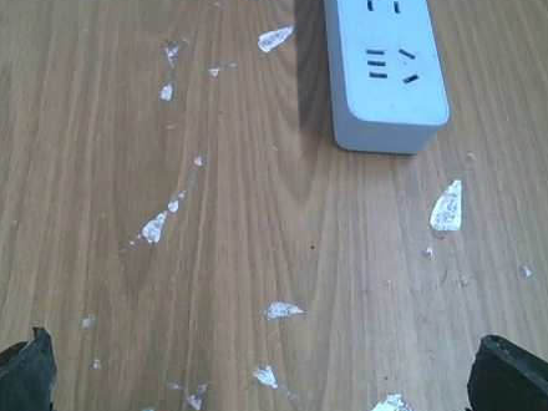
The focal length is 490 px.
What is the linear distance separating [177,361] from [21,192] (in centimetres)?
9.2

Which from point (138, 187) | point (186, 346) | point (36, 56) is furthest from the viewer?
point (36, 56)

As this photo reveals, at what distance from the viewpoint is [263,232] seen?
0.648ft

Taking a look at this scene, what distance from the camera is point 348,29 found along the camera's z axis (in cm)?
21.5

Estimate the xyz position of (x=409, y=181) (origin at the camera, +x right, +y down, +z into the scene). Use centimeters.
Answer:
(5.9, -1.1, 21.8)

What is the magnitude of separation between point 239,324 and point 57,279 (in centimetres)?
6.9

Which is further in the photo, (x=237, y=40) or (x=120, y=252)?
(x=237, y=40)

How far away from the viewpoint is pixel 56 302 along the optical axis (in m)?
0.175

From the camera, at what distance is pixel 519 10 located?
0.277 metres

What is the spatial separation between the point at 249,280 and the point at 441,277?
0.256ft

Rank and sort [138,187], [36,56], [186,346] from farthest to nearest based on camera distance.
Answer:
[36,56] → [138,187] → [186,346]

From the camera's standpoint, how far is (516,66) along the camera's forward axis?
25.7 centimetres

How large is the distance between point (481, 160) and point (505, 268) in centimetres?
5.2

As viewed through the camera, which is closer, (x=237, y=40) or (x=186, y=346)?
(x=186, y=346)

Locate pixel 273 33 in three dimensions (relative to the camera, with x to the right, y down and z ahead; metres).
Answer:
(0.000, -0.087, 0.244)

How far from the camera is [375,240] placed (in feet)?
0.666

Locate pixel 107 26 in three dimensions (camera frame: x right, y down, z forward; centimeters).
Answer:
(-8.1, -8.7, 23.2)

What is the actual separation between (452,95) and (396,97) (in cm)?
5.6

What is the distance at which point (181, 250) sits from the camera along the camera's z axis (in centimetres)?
18.9

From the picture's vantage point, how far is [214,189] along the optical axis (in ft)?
0.665

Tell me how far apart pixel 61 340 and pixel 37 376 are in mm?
85

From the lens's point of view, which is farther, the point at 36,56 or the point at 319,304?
the point at 36,56

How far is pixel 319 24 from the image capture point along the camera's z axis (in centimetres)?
25.1
